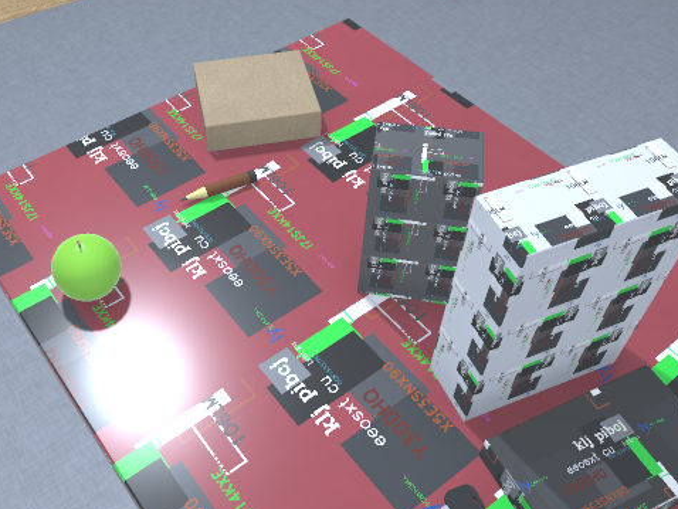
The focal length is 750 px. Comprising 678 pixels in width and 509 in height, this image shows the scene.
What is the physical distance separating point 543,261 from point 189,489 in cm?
33.2

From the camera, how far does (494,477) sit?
624 millimetres

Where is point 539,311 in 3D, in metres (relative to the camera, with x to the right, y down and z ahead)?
(0.144, 0.041, 0.555)

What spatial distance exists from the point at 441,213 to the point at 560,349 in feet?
0.480

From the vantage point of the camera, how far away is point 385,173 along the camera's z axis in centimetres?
61.3

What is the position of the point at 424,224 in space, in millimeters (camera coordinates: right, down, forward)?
(73, -26, 653)

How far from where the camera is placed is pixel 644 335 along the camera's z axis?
72.5 cm

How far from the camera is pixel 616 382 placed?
0.657 metres

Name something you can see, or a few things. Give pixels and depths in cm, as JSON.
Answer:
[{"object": "box", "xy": [562, 272], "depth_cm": 52.5}, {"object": "marker", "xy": [223, 186], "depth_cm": 80.8}]

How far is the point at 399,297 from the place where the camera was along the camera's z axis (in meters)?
0.736

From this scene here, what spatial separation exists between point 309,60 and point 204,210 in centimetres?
29.6

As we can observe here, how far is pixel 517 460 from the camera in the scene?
0.606 meters

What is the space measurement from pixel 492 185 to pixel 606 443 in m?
0.323

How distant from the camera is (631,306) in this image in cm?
62.2

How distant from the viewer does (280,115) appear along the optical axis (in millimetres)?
847
